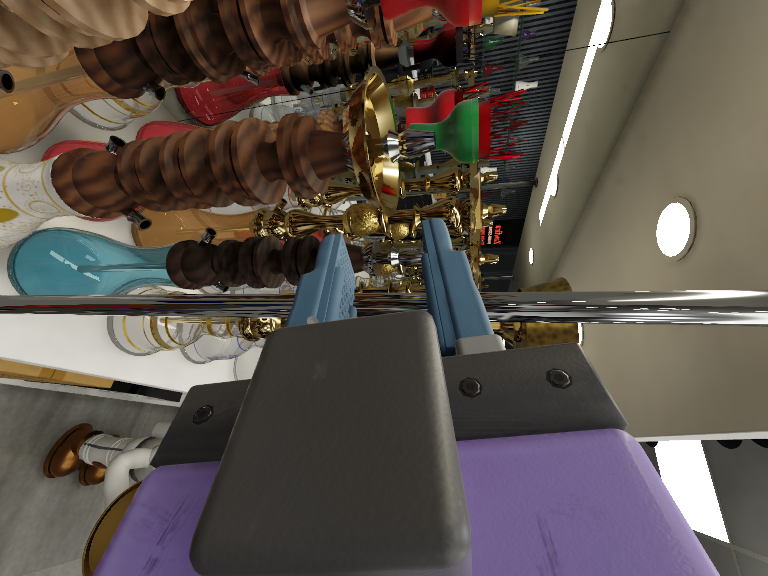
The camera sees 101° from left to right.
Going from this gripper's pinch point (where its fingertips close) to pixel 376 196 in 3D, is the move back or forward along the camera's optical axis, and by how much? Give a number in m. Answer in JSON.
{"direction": "forward", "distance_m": 0.095}

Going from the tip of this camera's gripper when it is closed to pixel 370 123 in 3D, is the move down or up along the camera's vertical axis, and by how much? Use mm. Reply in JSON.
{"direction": "up", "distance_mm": 131}

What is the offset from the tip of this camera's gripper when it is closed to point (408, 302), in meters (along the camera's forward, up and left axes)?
(0.112, -0.030, -0.020)

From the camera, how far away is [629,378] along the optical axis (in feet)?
2.26

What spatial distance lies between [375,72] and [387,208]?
10.8 cm

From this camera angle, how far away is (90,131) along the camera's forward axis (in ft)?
2.04

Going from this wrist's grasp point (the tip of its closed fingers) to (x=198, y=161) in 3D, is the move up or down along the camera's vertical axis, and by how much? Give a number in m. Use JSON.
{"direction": "up", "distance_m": 0.102}

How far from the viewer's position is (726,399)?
1.408ft

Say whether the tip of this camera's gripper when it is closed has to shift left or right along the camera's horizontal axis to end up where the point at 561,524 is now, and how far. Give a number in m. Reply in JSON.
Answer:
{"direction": "right", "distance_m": 0.025}

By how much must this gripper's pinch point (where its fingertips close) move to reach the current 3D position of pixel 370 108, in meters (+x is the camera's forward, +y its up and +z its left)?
(0.131, 0.144, 0.013)

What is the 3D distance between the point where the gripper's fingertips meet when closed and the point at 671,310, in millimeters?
211

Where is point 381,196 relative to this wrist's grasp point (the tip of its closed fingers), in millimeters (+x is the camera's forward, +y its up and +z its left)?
(159, 73, 4)

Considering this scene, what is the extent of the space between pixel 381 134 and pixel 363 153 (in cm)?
10.2

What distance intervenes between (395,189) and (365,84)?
0.11m

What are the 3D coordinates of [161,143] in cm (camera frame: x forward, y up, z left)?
(32.7, 14.8, 22.8)

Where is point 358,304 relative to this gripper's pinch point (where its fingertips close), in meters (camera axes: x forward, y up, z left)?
(0.123, -0.033, 0.024)

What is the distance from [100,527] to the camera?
87.8 cm

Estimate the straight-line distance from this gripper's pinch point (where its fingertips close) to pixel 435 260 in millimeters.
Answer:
42

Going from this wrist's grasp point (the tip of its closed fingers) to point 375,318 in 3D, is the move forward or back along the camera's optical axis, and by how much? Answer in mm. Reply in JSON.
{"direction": "back", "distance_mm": 101}

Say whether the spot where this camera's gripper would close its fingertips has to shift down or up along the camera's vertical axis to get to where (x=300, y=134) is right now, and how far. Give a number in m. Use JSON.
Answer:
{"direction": "up", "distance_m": 0.112}
